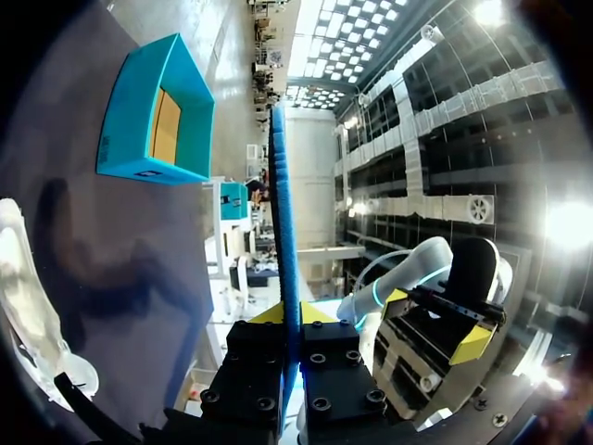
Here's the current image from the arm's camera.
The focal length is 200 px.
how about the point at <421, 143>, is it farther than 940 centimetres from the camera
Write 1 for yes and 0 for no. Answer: 0
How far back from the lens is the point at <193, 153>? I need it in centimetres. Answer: 56 centimetres.
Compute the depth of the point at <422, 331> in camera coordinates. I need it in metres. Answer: 3.77 metres.
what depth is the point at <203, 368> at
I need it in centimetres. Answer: 201 centimetres.
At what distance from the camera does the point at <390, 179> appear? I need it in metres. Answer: 5.94 metres.
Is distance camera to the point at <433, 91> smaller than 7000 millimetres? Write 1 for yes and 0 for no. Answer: 1
